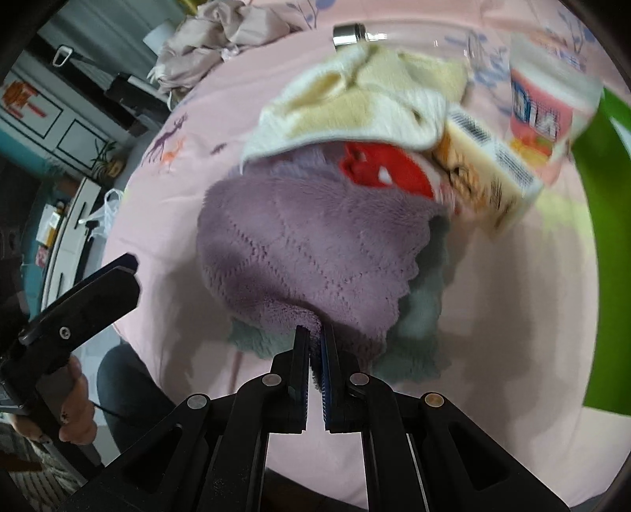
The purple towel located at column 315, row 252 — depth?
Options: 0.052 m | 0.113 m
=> 0.113 m
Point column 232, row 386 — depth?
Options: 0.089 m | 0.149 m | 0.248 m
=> 0.149 m
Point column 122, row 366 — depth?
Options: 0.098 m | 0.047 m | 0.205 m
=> 0.205 m
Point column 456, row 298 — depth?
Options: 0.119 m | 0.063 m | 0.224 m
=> 0.119 m
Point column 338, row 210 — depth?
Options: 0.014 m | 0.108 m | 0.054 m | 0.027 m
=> 0.108 m
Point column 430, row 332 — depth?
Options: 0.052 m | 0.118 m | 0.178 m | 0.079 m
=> 0.118 m
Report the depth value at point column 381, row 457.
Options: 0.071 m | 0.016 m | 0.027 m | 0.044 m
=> 0.044 m
